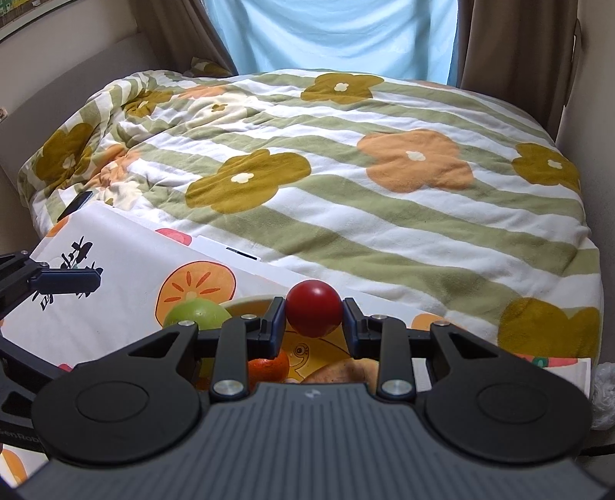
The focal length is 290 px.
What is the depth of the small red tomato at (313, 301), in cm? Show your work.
Physical span ≈ 2.9 cm
Edge pixels: (313, 279), (313, 337)
Span in pixels = 337 - 279 = 58 px
Distance from the camera = focal length · physical span / span in pixels = 290 · 2.9 / 58 = 14.5 cm
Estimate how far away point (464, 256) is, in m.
0.44
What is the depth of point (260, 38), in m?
1.24
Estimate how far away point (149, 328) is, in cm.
23.0
